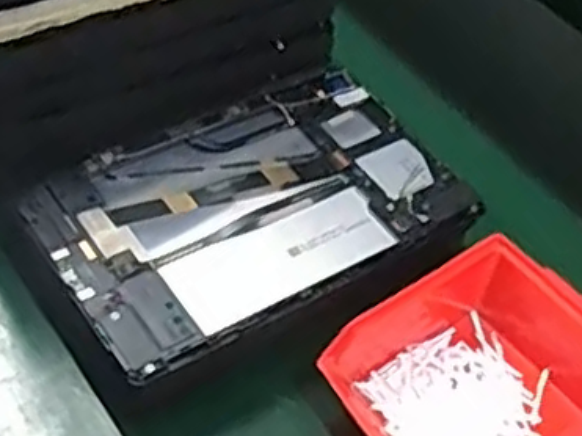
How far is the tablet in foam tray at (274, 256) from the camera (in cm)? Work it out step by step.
Edge pixels: (52, 322), (417, 141)
True span: about 24.5 cm
Span in the image = sqrt((417 - 52)^2 + (322 - 141)^2) = 407 px
Focal length: about 930 px
Depth = focal length * true span / span in the image = 930 * 24.5 / 407 = 56.0 cm
